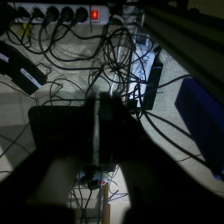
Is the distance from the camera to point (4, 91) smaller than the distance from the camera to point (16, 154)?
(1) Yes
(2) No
1

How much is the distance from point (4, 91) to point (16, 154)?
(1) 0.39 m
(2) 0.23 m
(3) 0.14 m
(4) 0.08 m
1

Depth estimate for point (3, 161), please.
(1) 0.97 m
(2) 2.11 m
1

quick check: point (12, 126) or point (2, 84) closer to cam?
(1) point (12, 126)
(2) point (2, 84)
2

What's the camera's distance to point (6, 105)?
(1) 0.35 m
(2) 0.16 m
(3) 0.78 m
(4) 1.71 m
3

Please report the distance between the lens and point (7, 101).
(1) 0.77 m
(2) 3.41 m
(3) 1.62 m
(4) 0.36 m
1

